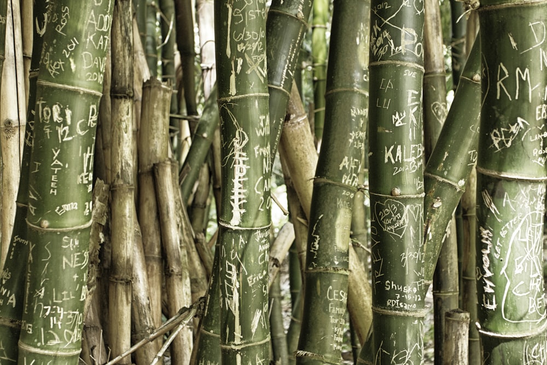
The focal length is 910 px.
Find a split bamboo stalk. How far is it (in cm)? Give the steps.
Location: (147, 187)
Edges: (153, 77), (156, 325)
Size in pixels = √((156 − 153)² + (325 − 77)²) = 248 px
Physical size ≈ 68.1 cm
Depth = focal length × physical size ÷ size in pixels = 910 × 68.1 ÷ 248 = 249.9 cm
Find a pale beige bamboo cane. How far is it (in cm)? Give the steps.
Location: (303, 187)
Edges: (292, 84), (367, 334)
Size in pixels = √((367 − 292)² + (334 − 84)²) = 261 px
Physical size ≈ 66.7 cm
Depth = focal length × physical size ÷ size in pixels = 910 × 66.7 ÷ 261 = 232.6 cm
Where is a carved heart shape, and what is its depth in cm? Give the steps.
Location: (391, 216)
Edges: (379, 202), (403, 233)
Size in pixels = √((403 − 379)² + (233 − 202)²) = 39 px
Physical size ≈ 7.7 cm
Depth = focal length × physical size ÷ size in pixels = 910 × 7.7 ÷ 39 = 179.7 cm
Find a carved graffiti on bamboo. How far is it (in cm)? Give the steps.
Location: (238, 169)
Edges: (225, 105), (238, 224)
Size in pixels = √((238 − 225)² + (224 − 105)²) = 120 px
Physical size ≈ 22.3 cm
Depth = focal length × physical size ÷ size in pixels = 910 × 22.3 ÷ 120 = 169.1 cm
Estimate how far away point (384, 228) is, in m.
1.781
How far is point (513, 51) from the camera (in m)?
1.512
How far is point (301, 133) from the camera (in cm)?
230.8
